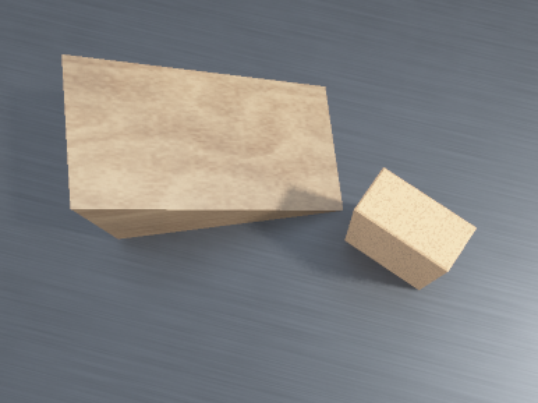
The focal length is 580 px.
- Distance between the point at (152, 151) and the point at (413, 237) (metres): 0.121
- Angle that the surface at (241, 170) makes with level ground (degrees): 28
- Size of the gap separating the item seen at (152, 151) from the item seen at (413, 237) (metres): 0.010
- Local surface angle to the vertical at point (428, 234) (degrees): 90
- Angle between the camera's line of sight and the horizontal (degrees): 74
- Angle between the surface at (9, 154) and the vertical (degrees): 90
